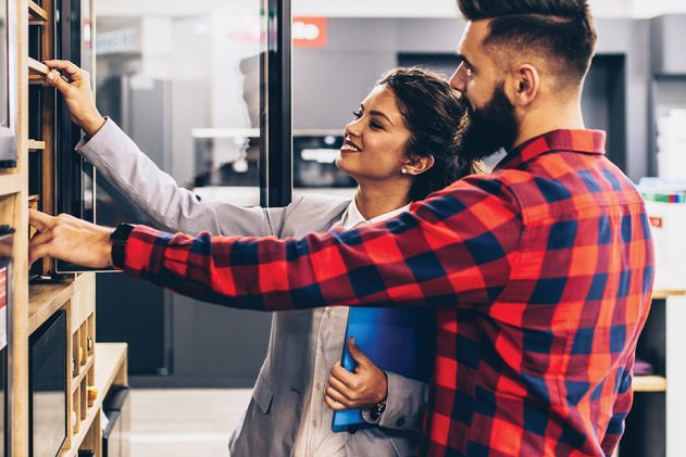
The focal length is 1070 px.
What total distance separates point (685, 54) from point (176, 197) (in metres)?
5.90

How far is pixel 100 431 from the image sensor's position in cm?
235

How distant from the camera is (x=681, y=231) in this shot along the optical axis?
4.01 m

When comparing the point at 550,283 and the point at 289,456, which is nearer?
the point at 550,283

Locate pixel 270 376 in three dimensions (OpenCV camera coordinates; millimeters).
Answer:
(-122, 248, 1796)

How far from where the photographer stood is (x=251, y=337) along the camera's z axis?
6830mm

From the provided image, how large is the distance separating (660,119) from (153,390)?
150 inches

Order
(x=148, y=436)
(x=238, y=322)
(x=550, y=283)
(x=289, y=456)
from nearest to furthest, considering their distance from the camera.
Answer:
(x=550, y=283), (x=289, y=456), (x=148, y=436), (x=238, y=322)

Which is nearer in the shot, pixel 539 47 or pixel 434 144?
pixel 539 47

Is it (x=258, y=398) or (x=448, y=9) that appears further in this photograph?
(x=448, y=9)

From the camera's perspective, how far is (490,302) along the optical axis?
139 cm

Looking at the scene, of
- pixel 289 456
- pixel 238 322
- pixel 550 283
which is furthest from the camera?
pixel 238 322

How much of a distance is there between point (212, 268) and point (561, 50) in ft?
1.84

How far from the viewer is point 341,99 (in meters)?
7.13

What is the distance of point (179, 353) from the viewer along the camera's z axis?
6816mm

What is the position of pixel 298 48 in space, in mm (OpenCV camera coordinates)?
(-289, -1183, 7055)

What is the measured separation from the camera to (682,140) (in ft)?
22.1

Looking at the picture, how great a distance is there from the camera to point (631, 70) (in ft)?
23.8

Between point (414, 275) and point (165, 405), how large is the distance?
5.25 m

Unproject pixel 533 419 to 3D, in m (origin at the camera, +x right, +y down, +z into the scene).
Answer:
(0.25, 0.25, 1.39)

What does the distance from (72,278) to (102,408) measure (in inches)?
23.8

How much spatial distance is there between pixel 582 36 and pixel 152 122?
5.54 metres

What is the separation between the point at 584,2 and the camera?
1.47 meters
